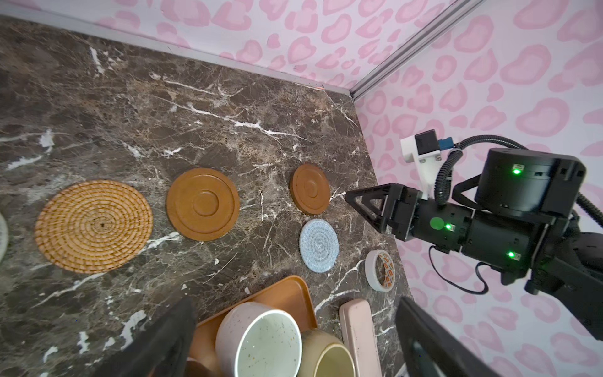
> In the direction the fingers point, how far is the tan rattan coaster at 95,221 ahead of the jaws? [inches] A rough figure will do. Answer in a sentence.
Along where the gripper points, the separation between its tips and the tan rattan coaster at 95,221 is 6 inches.
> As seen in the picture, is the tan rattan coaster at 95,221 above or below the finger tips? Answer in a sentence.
The tan rattan coaster at 95,221 appears above the finger tips in the picture.
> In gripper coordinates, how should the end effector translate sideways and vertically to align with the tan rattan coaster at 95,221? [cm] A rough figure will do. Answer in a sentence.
To center the tan rattan coaster at 95,221 on the tool axis, the gripper moves 24 centimeters left and 6 centimeters down.
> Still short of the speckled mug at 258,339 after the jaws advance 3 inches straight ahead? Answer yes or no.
yes
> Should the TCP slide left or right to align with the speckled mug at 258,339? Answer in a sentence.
To center on the speckled mug at 258,339, the arm must translate left.
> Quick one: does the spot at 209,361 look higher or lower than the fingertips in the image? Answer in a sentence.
The spot at 209,361 is lower in the image.
